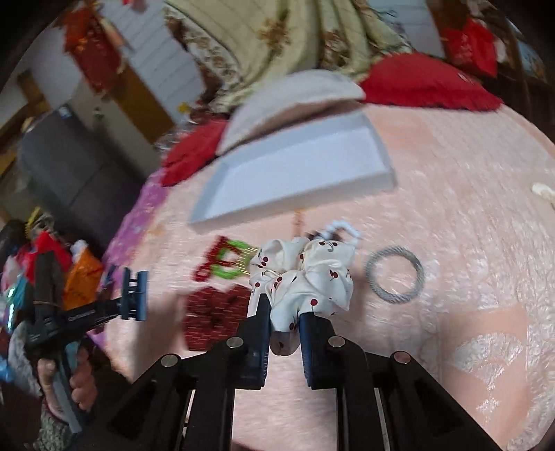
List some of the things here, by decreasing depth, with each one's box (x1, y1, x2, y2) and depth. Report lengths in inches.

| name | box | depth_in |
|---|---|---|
| white pillow | [216, 69, 365, 155] | 16.4 |
| white box | [189, 110, 395, 233] | 13.2 |
| green hair tie | [211, 240, 258, 280] | 10.5 |
| gray hair tie | [366, 246, 425, 304] | 6.2 |

